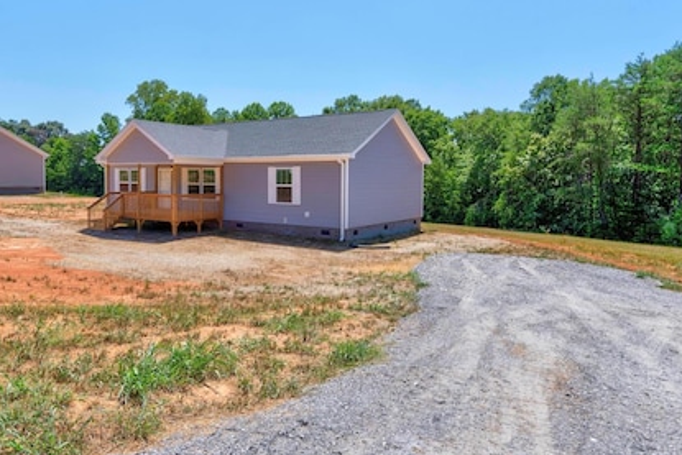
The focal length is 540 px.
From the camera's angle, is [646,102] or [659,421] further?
[646,102]

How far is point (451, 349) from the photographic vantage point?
677 cm

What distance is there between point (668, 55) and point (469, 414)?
1179 inches

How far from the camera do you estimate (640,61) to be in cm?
3051

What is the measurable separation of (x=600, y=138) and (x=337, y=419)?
2974 centimetres

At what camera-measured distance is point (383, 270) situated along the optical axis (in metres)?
12.7

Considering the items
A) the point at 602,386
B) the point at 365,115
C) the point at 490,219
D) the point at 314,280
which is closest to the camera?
the point at 602,386

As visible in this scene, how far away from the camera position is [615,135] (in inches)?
1184

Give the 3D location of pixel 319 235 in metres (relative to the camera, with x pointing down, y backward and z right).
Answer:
(0.25, -17.46, -0.74)

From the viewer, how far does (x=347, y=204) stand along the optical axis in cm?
1691

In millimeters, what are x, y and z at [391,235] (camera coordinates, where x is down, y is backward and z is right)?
(272, -19660, 1745)

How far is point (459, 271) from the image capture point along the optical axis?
1238 centimetres

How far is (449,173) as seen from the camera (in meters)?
36.8

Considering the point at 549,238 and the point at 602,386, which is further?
the point at 549,238

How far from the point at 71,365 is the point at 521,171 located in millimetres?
31264

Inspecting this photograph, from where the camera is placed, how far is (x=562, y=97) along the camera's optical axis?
38363mm

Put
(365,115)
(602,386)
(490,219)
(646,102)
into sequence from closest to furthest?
1. (602,386)
2. (365,115)
3. (646,102)
4. (490,219)

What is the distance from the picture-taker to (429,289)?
1037 cm

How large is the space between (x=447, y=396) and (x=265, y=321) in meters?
3.08

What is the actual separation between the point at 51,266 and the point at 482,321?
900cm

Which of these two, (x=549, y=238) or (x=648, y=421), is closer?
(x=648, y=421)

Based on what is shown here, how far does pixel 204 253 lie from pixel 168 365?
9.39 m

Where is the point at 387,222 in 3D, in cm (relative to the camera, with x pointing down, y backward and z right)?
(-20, -1954, 157)
